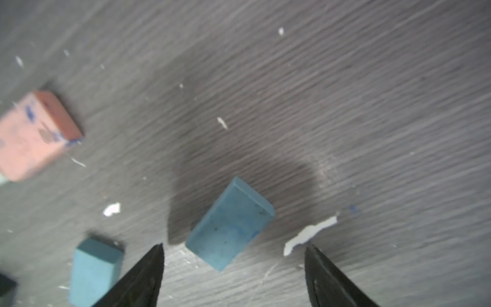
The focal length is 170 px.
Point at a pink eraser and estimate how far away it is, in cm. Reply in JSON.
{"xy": [40, 130], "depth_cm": 8.1}
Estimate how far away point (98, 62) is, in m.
0.079
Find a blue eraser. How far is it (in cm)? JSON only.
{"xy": [241, 213], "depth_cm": 8.2}
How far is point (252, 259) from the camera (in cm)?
9.8
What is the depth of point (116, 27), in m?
0.074
